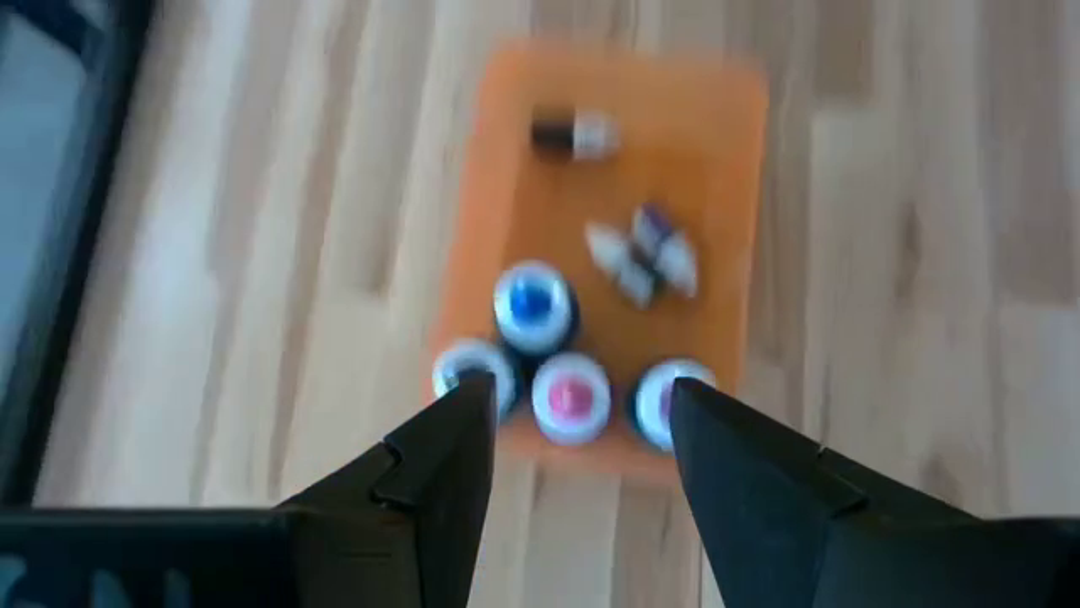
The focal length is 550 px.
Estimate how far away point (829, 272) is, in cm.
28.3
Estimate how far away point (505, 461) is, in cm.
28.2
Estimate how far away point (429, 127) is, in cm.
31.9
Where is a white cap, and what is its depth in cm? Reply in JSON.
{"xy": [571, 389], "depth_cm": 18.5}
